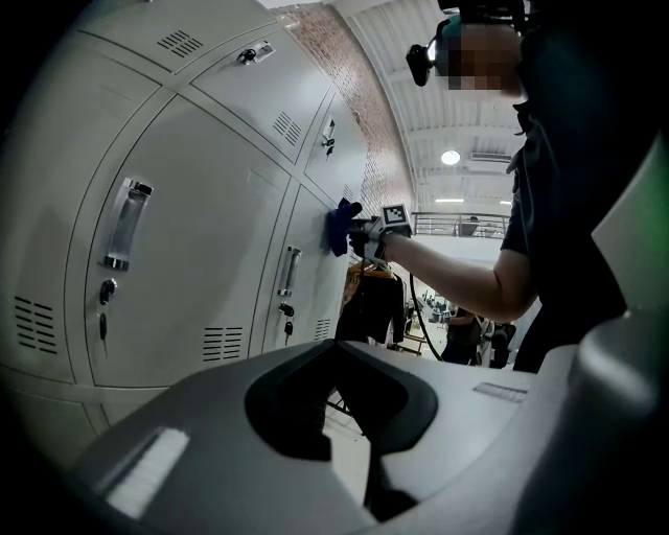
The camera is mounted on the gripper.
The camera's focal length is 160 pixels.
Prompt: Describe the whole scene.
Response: A person in a dark short-sleeved top stands beside a row of pale metal lockers, holding a blue item against them with a gloved hand. Behind them is a large room with a brick wall, a white ceiling with lights and a railed upper level. A smooth grey surface with a black-edged opening fills the bottom of the view.

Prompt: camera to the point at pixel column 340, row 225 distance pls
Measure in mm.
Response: roughly 432 millimetres

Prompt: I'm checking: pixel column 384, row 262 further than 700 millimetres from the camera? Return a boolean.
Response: false

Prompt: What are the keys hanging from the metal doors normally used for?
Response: They are used to lock and unlock the doors.

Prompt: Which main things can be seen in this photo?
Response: There are metal lockers with keys, a person holding something blue, hanging dark clothes, a brick wall, a railing and ceiling lights.

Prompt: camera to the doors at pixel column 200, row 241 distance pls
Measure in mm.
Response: roughly 184 millimetres

